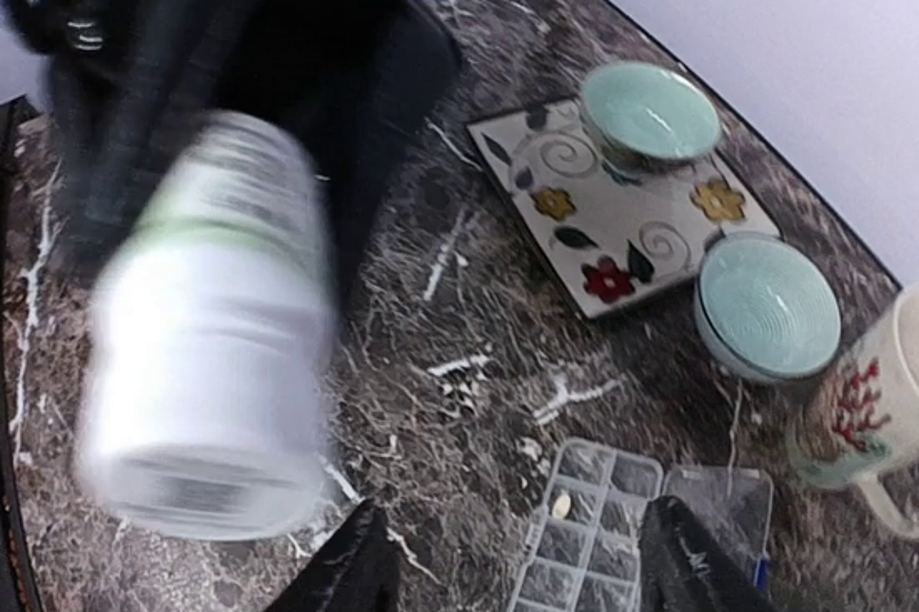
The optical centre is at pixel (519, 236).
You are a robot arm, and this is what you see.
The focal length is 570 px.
[request] With x right, y down, z forward as the camera axes, give the position of the white bottle relative to the gripper's fingertips in centimetres.
[reply] (-2.7, -3.5, -5.3)
